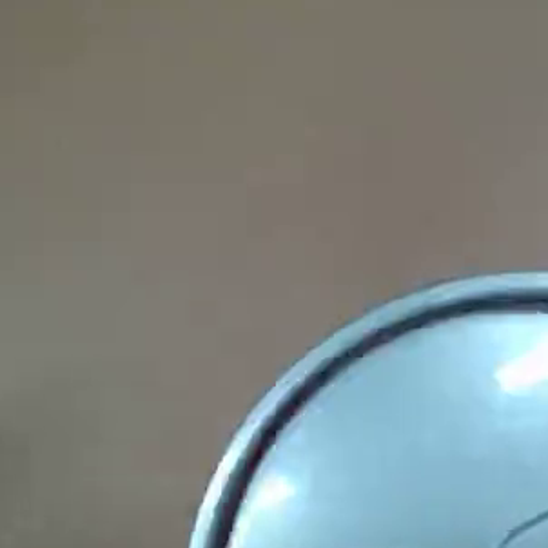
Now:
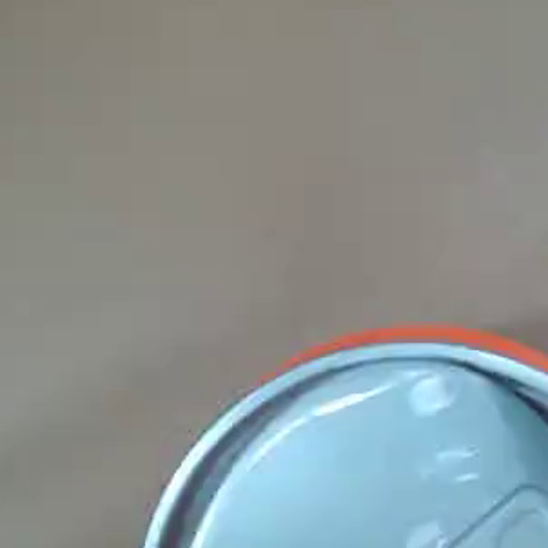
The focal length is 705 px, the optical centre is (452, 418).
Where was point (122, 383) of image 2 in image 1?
[180, 367]
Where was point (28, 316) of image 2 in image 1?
[84, 295]
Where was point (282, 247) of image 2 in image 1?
[354, 219]
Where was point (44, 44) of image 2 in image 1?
[109, 8]
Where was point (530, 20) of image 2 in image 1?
out of view
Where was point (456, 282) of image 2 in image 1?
[546, 256]
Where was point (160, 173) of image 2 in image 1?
[225, 141]
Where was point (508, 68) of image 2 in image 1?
out of view
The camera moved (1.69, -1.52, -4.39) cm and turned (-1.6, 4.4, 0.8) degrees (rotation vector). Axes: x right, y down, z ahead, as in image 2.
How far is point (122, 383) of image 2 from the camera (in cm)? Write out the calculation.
In image 1: (180, 367)
Lens distortion: small
Corrected for the turn = (180, 367) rotated by (1.6, -4.4, -0.8) degrees = (114, 349)
Parallax in y = 349 - 383 = -34 px
Pixels from centre = 349 - 418 = -69 px
Depth = (focal length * move down - pixels from centre * move ahead) / parallax = (705 * (-1.52) - (-69) * (-4.39)) / (-34) = (-1071.6 - 302.91) / (-34) = -1374.51 / (-34) = 40.4 cm
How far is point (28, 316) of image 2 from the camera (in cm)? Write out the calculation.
In image 1: (84, 295)
Lens distortion: small
Corrected for the turn = (84, 295) rotated by (1.6, -4.4, -0.8) degrees = (8, 274)
Parallax in y = 274 - 316 = -42 px
Pixels from centre = 274 - 418 = -144 px
Depth = (focal length * move down - pixels from centre * move ahead) / parallax = (705 * (-1.52) - (-144) * (-4.39)) / (-42) = (-1071.6 - 632.16) / (-42) = -1703.76 / (-42) = 40.6 cm
